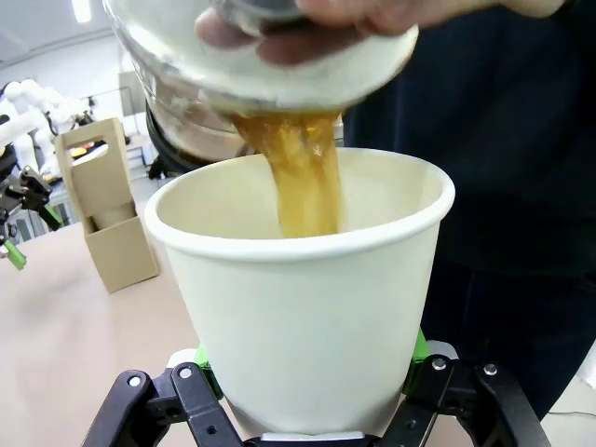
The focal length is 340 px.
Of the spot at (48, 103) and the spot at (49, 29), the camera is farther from the spot at (49, 29).
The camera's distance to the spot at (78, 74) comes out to 4.57 meters.
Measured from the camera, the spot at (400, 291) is 0.07 meters away.
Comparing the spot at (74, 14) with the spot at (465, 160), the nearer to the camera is the spot at (465, 160).
